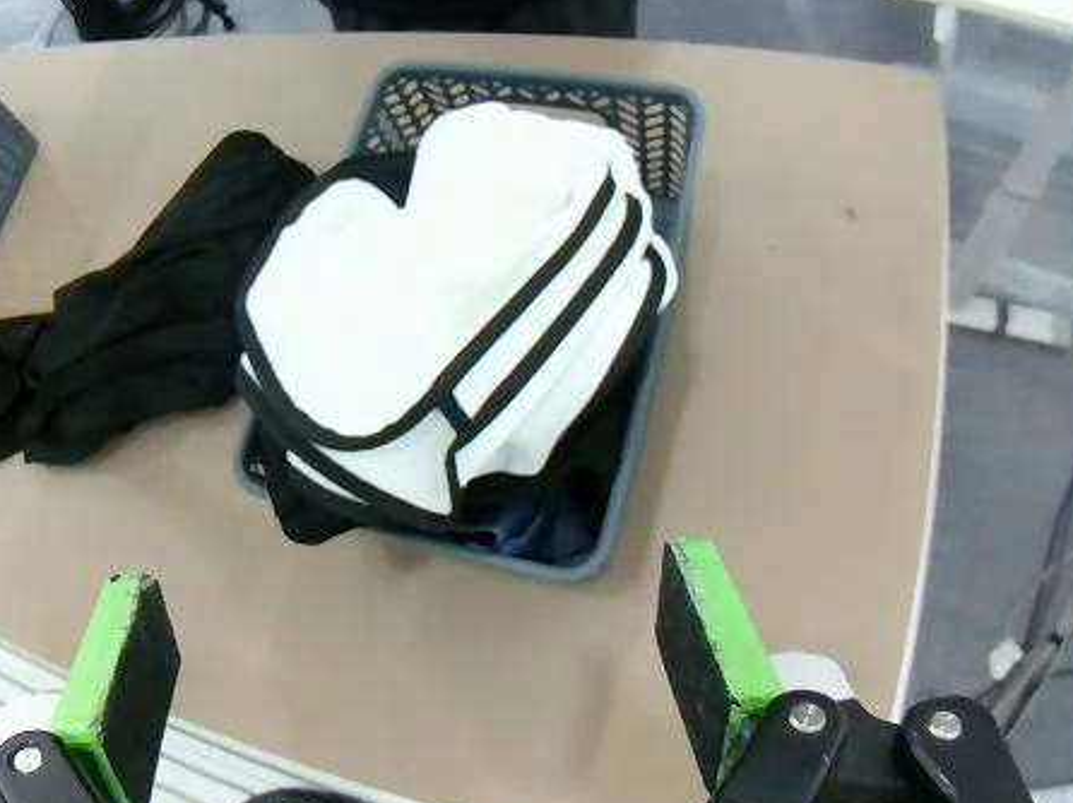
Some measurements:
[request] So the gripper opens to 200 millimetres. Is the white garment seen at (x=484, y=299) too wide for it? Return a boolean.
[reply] False
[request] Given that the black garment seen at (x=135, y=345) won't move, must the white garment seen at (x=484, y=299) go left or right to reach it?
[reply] Left.
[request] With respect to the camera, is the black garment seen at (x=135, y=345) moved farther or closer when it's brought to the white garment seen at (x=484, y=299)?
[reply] Closer.
